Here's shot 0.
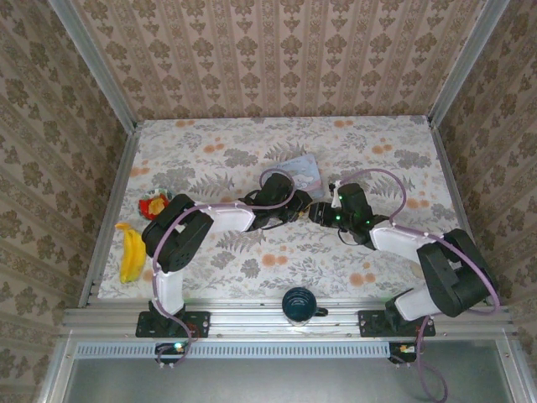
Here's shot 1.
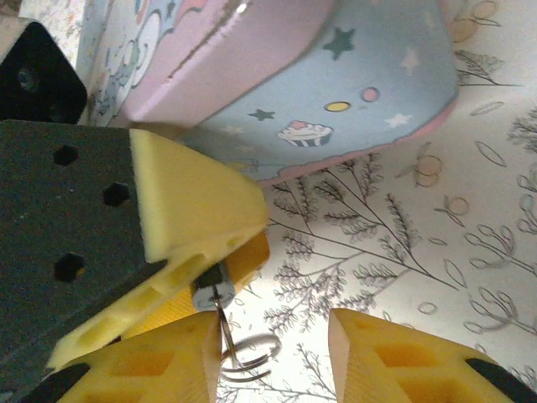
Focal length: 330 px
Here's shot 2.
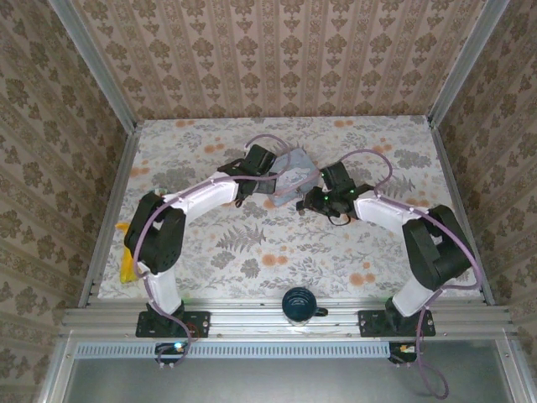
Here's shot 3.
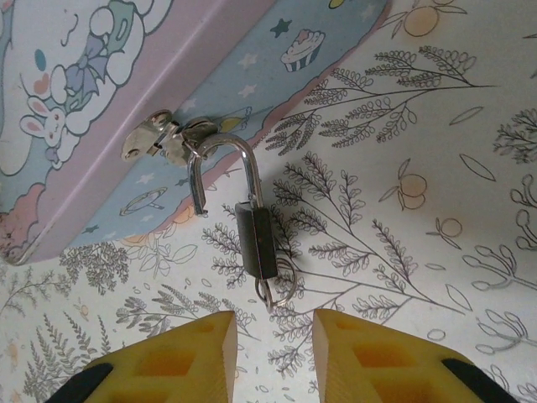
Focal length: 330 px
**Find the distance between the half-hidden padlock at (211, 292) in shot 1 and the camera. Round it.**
Approximately 4 inches.

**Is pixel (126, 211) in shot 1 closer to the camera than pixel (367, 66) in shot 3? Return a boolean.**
True

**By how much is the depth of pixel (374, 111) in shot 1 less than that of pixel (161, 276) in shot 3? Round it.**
4 inches.

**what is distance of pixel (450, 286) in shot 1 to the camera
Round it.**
Approximately 5 inches.

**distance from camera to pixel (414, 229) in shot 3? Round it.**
Approximately 5 inches.

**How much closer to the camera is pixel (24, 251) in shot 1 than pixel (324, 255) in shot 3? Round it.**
3 inches.

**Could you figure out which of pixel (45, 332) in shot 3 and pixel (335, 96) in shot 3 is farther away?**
Pixel (45, 332) in shot 3.

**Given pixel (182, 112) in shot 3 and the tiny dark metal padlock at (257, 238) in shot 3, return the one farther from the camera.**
The tiny dark metal padlock at (257, 238) in shot 3.

